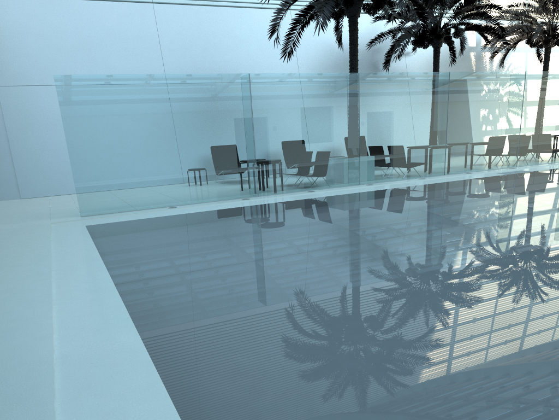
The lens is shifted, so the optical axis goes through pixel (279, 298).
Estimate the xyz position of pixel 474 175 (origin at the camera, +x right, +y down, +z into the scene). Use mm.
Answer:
(5335, -3363, 13048)

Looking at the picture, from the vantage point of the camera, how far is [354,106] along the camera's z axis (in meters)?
11.6

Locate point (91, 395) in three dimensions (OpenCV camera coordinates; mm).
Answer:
(-1068, 548, 2711)

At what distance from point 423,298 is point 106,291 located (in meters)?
3.00

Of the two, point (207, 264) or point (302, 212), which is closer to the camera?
point (207, 264)

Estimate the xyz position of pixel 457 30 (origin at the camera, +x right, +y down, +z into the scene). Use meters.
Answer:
(5.89, -8.86, 15.74)

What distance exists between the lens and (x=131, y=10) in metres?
15.3

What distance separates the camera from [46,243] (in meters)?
7.19

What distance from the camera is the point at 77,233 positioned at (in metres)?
8.03

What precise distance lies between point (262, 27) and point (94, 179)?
10.9m

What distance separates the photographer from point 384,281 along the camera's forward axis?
14.7ft

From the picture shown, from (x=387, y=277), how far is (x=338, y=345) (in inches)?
64.1

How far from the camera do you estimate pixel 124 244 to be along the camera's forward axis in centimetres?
693

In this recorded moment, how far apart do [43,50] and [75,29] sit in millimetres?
1178

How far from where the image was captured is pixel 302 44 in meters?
17.7

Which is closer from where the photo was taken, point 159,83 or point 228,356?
point 228,356

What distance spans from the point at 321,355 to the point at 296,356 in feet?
0.54

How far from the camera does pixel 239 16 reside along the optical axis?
16717mm

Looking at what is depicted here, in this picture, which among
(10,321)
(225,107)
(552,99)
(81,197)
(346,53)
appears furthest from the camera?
(346,53)

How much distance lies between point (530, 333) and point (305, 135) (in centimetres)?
917

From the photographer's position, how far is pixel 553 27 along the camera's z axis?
18.8 meters

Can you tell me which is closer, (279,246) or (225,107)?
(279,246)

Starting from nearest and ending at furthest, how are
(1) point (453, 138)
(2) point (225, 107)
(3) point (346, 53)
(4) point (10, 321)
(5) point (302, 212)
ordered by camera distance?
(4) point (10, 321) → (5) point (302, 212) → (2) point (225, 107) → (1) point (453, 138) → (3) point (346, 53)
